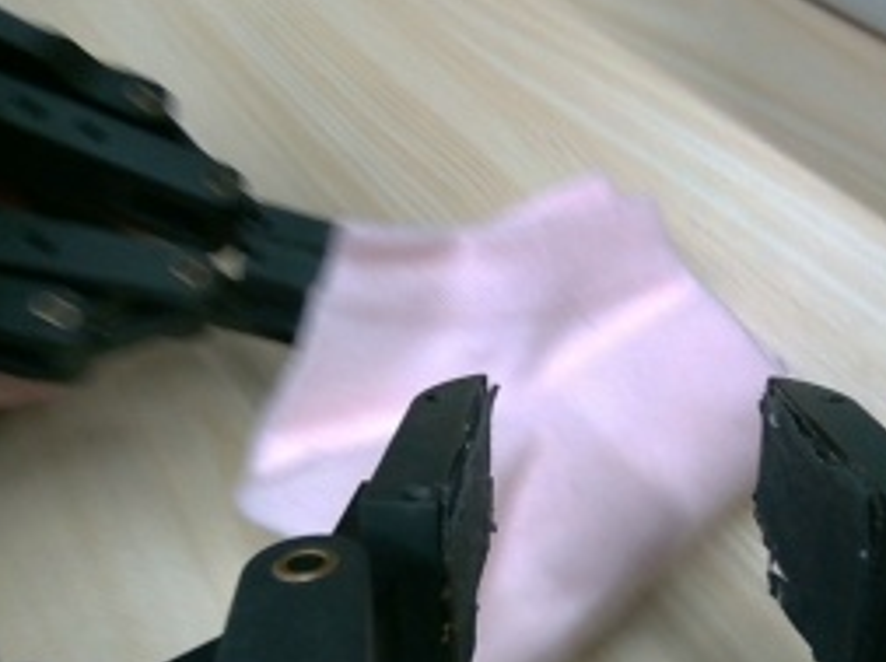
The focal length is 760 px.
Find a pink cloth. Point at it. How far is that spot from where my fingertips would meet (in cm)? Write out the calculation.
Where the fingertips would meet: at (619, 436), depth ≈ 11.2 cm
Pink cloth: at (548, 299), depth ≈ 16.4 cm
Forward = object depth − fingertip depth = 16.4 − 11.2 = 5.2 cm
Right of the fingertips ≈ -1.1 cm
Down from the fingertips ≈ -2.6 cm
Straight-line distance = √(forward² + right² + down²) = √(5.2² + (-1.1)² + (-2.6)²) = 5.9 cm
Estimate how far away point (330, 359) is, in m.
0.158
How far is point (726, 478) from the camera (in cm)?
13.9
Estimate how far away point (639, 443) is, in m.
0.144
